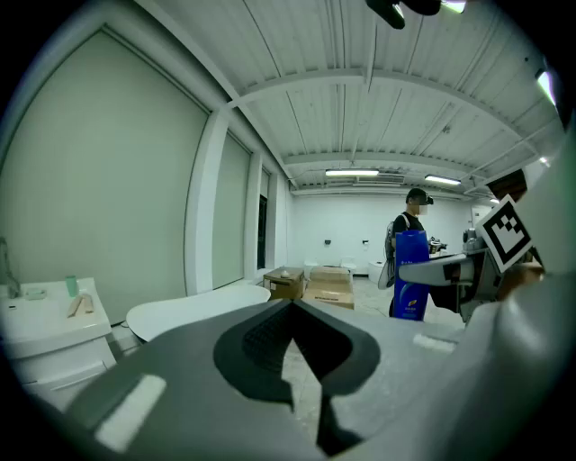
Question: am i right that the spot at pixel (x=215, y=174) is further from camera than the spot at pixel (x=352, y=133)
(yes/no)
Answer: no

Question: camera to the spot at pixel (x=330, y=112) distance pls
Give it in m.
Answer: 1.51

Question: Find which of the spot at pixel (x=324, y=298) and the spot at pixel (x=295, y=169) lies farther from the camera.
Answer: spot at pixel (x=295, y=169)

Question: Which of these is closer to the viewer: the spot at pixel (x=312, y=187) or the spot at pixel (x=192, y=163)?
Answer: spot at pixel (x=192, y=163)

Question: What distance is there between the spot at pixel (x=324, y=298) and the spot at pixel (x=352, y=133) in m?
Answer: 2.53

